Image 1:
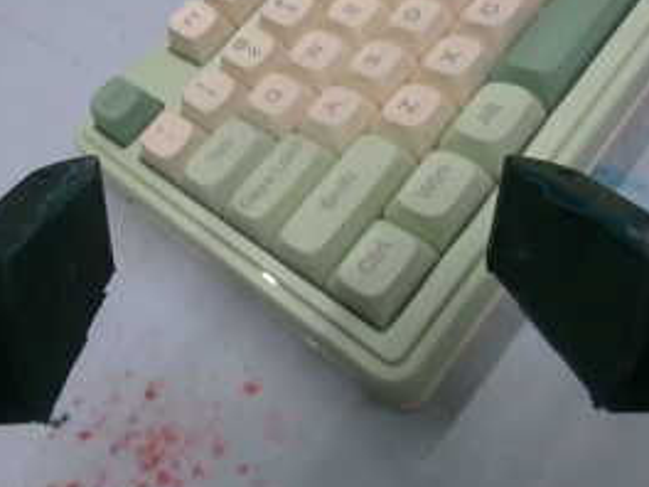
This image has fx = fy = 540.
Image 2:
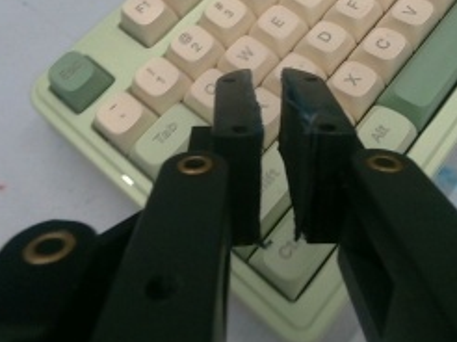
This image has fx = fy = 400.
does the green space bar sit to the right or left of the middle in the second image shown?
right
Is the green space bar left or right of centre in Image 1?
right
